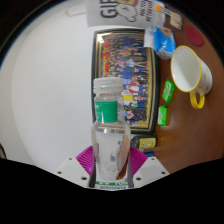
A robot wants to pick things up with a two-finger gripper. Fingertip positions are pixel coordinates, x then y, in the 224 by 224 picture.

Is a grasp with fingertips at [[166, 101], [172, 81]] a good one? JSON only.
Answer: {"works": true}

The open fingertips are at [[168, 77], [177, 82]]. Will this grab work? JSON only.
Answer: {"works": false, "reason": "misses"}

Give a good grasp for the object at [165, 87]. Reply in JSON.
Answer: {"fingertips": [[167, 77], [177, 91]]}

